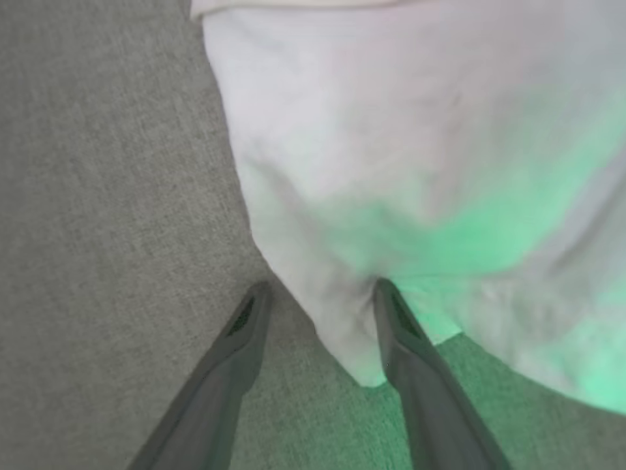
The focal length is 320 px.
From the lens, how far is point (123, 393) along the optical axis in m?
0.096

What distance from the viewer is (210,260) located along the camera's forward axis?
9.4 cm

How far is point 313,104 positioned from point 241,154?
0.080 feet

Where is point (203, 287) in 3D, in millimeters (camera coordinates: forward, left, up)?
(94, 32, -15)

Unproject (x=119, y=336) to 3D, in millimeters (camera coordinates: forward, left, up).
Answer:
(95, 58, -30)

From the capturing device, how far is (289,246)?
93 mm

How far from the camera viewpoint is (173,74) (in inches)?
3.55

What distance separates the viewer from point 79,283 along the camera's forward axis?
0.309ft

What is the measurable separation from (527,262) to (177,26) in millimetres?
120

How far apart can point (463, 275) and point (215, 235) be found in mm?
73

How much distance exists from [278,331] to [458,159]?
7.1cm

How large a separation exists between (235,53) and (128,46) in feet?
0.102

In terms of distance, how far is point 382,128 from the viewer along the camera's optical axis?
8.9 centimetres

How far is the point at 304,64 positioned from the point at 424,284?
0.071m

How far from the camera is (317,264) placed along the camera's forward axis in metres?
0.093

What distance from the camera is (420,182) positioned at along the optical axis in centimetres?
9.0

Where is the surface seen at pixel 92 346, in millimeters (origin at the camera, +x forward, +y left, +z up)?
(95, 66, -34)

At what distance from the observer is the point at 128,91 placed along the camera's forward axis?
0.091 metres
